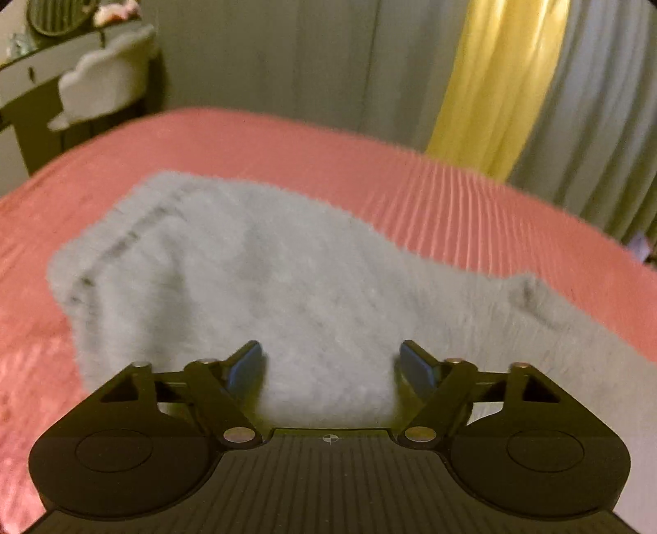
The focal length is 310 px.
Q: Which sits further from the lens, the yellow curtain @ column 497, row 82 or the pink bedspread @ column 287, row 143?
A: the yellow curtain
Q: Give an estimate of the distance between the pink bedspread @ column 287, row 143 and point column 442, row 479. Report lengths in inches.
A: 17.6 in
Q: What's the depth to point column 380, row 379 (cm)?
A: 15.3 cm
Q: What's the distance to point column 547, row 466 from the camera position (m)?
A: 0.044 m
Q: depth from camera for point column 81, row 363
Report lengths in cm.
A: 12.0 cm
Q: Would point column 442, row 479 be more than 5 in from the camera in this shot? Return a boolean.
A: false
